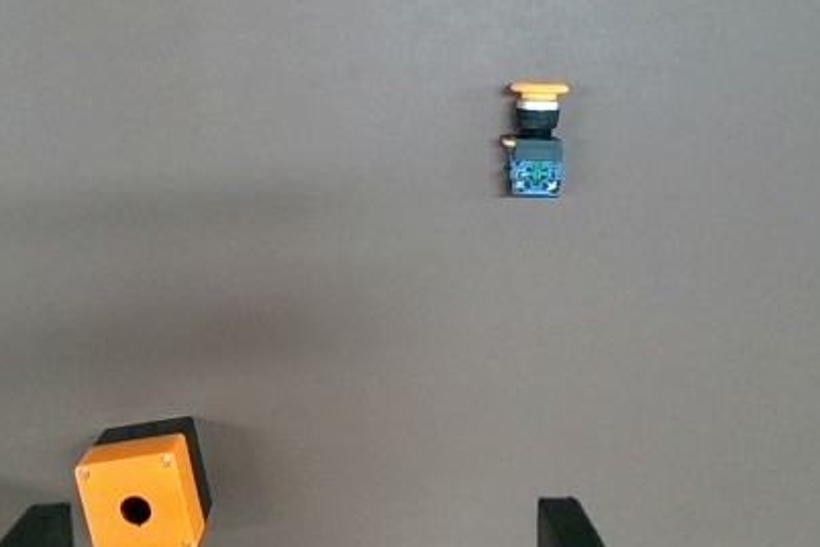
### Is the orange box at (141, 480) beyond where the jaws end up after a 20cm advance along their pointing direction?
Yes

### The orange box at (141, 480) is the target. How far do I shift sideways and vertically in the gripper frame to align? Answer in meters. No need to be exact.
Left: 0.14m; down: 0.16m

